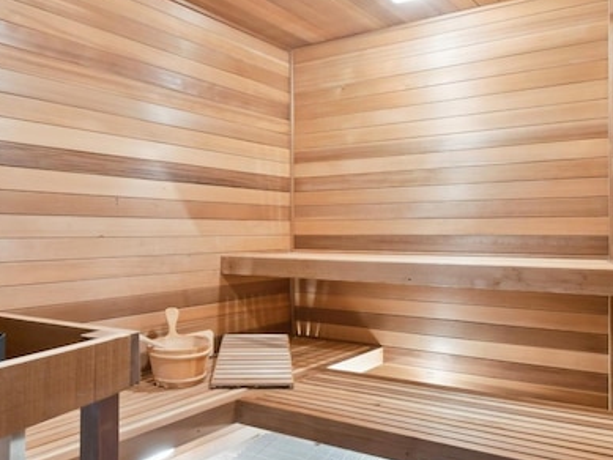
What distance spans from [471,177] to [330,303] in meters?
1.04

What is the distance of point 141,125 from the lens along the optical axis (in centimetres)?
218

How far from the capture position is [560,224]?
7.52ft

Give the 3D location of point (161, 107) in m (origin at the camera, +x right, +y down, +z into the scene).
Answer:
(-0.65, -0.55, 2.27)

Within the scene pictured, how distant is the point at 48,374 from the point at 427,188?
2137 millimetres

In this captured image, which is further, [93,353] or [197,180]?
[197,180]

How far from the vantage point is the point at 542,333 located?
7.83 feet

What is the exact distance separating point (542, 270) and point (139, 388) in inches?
62.3

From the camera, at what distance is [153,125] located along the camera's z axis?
2.24 metres

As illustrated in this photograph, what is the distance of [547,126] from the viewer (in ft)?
7.63

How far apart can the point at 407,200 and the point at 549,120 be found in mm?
744

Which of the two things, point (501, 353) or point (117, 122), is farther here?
point (501, 353)

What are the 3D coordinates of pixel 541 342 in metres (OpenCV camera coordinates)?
(1.06, 0.51, 2.39)

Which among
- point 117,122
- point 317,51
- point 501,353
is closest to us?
point 117,122

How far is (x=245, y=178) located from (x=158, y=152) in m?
0.58

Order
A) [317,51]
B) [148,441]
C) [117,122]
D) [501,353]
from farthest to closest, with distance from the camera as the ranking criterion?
[317,51] > [501,353] > [117,122] > [148,441]

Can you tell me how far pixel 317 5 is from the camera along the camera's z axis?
2445 mm

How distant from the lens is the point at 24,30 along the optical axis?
1771 millimetres

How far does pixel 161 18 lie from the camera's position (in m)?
2.26

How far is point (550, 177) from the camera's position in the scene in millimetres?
2318

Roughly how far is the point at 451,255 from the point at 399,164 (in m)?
0.54

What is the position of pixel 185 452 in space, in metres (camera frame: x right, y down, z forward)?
(-0.58, 1.06, 2.49)

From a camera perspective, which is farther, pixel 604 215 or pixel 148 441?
pixel 604 215
